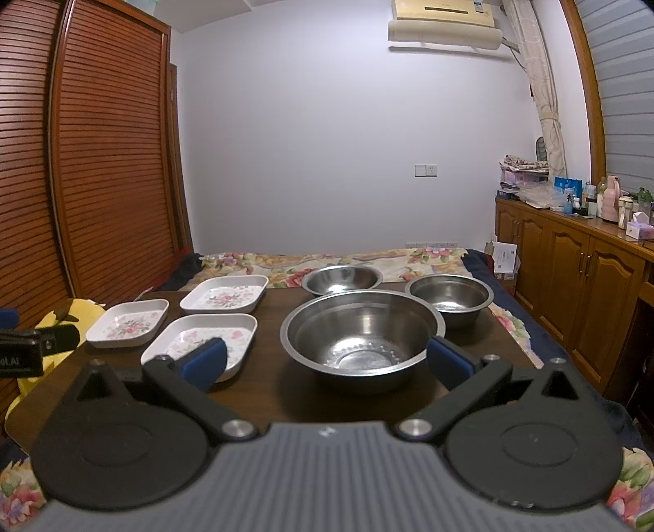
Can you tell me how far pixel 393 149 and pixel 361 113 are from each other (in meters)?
0.332

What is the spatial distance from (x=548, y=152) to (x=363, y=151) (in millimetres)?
1294

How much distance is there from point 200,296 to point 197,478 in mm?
524

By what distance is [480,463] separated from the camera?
0.041 meters

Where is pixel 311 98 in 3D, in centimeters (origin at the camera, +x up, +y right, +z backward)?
(117.9, -12.0, -188.3)

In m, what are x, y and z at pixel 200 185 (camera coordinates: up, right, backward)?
(0.635, -0.991, -2.146)

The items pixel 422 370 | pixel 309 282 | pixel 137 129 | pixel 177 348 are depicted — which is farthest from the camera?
pixel 137 129

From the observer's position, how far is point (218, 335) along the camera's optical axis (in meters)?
0.391

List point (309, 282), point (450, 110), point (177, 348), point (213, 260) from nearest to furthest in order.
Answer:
point (177, 348), point (309, 282), point (213, 260), point (450, 110)

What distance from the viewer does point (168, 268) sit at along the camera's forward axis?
129.0 centimetres

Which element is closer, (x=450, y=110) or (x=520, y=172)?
(x=520, y=172)

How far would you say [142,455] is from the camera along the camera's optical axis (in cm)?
4.1

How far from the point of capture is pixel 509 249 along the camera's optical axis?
1734 millimetres

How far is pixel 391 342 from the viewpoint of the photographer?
1.118 feet

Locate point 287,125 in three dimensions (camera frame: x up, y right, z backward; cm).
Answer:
(100.4, -29.3, -195.5)

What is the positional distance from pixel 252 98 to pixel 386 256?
1.504m

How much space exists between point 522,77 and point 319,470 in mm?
2644

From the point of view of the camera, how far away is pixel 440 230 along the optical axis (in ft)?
6.893

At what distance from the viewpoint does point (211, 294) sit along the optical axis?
532 millimetres

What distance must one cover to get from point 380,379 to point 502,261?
1.889 metres

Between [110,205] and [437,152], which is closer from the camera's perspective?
[110,205]

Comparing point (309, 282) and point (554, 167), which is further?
point (554, 167)

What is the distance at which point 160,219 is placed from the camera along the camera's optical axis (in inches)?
48.29
